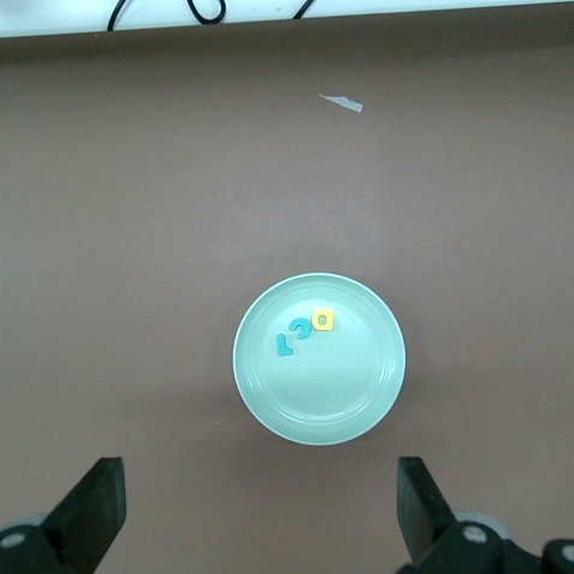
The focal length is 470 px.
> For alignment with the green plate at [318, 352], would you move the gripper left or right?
Right.
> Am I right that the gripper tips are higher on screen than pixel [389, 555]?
Yes.
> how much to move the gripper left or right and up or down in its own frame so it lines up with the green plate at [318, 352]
Right by 1.6 inches, down by 1.7 inches.
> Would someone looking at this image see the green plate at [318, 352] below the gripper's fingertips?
No.
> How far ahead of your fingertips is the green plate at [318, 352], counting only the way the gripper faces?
About 15.1 inches.
